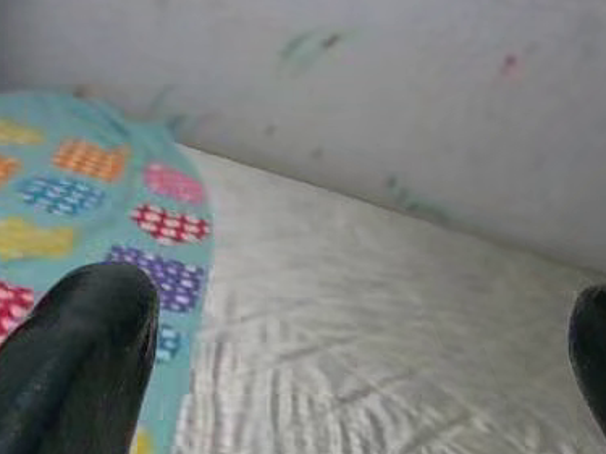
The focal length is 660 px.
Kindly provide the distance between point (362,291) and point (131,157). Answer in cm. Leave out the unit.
49.4
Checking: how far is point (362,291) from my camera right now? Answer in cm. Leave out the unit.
106.0
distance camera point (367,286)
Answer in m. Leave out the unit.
1.087
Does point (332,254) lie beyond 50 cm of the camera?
yep
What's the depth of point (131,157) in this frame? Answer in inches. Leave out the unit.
47.7
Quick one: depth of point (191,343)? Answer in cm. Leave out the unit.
77.5
